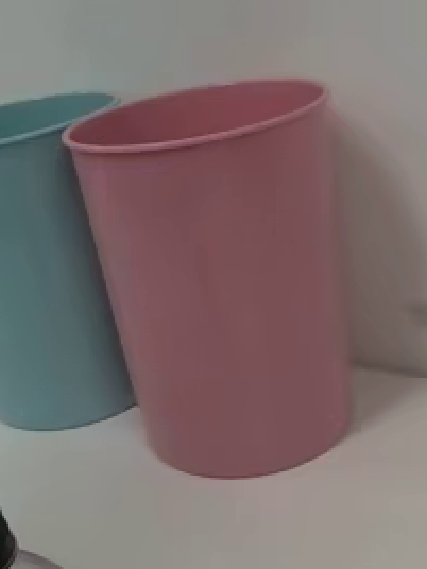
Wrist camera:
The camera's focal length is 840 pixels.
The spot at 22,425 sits 629 millimeters from the camera.
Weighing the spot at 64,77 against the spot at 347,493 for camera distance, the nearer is the spot at 347,493.
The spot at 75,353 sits 598 millimeters from the camera.
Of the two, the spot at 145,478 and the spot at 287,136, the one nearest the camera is the spot at 287,136.
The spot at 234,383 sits 504 millimeters from the camera.
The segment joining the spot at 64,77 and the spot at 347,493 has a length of 410 millimeters.
